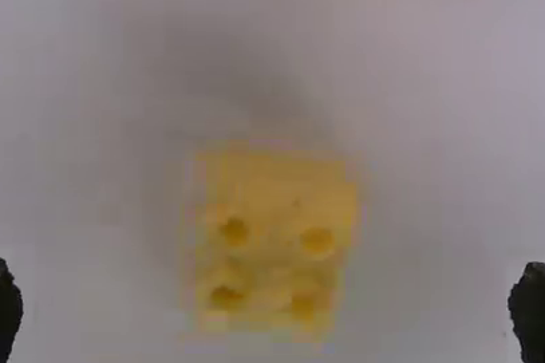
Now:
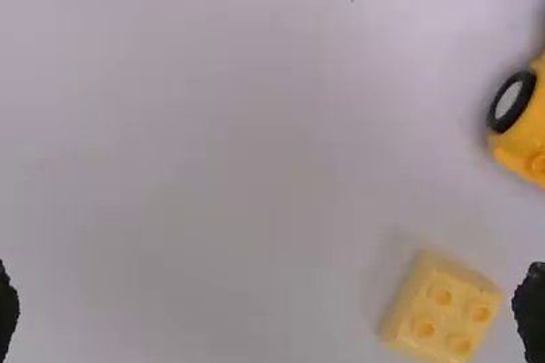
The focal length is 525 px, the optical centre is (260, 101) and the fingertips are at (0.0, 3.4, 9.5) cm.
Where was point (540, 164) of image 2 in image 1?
out of view
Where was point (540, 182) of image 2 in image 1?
out of view
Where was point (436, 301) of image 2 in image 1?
[222, 242]
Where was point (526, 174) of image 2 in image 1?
out of view
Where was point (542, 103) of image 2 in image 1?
out of view
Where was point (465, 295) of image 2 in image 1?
[271, 217]
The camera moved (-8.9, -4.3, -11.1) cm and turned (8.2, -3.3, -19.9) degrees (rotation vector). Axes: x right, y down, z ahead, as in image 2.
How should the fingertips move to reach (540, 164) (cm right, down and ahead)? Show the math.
Match in image 1: out of view, so can't triangulate
Depth by eye ≈ 20.0 cm
Right of the camera = (x − centre x) × depth / focal length = (540 − 260) × 20.0 / 525 = 10.7 cm
Down from the camera = (y − centre y) × depth / focal length = (164 − 101) × 20.0 / 525 = 2.4 cm
Offset = (right, down, depth) − fingertips = (10.7, 2.4, 20.0) − (0.0, 3.4, 9.5) = (10.7, -1.0, 10.5) cm
Between the fingers? no
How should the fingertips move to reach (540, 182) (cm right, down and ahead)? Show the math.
Match in image 1: out of view, so can't triangulate
Depth by eye ≈ 20.2 cm
Right of the camera ≈ 10.9 cm
Down from the camera ≈ 3.2 cm
Offset = (right, down, depth) − fingertips = (10.9, 3.2, 20.2) − (0.0, 3.4, 9.5) = (10.9, -0.2, 10.7) cm
Between the fingers? no
